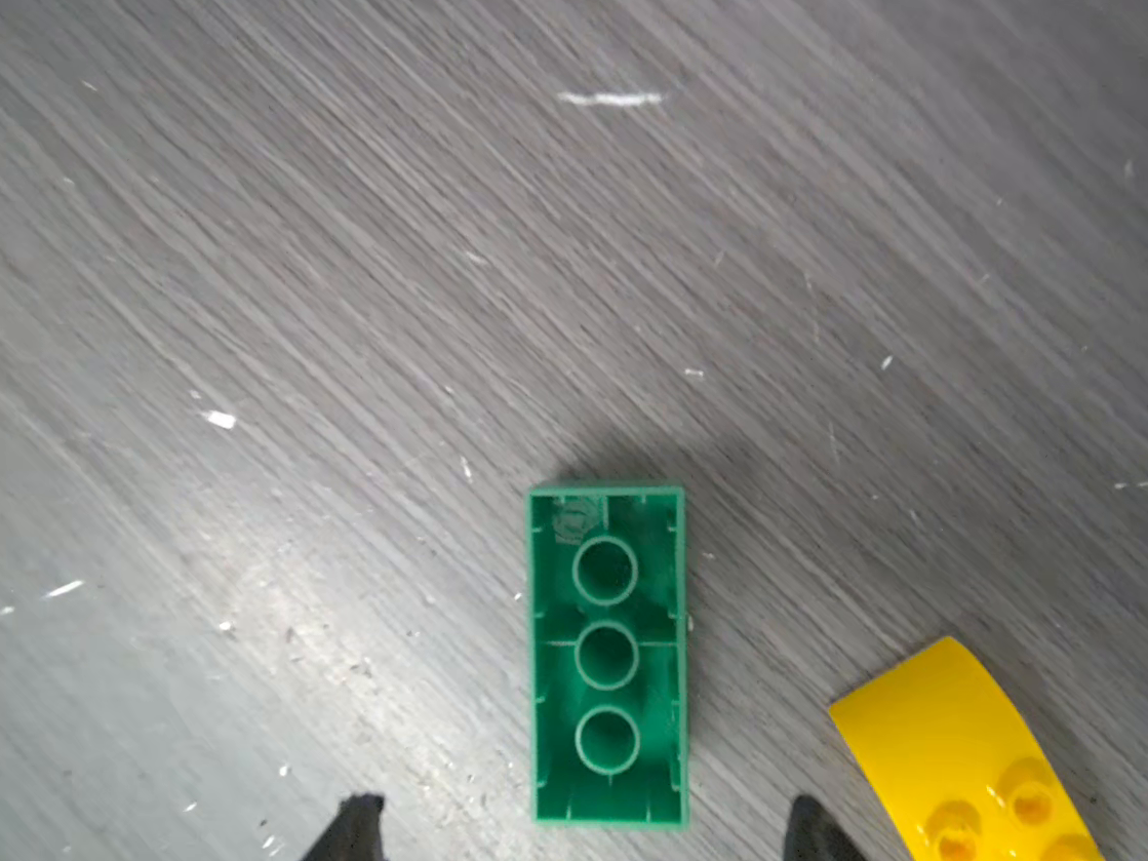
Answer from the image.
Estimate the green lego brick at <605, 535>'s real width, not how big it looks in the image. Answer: 32 millimetres
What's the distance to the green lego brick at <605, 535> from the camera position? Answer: 141 millimetres
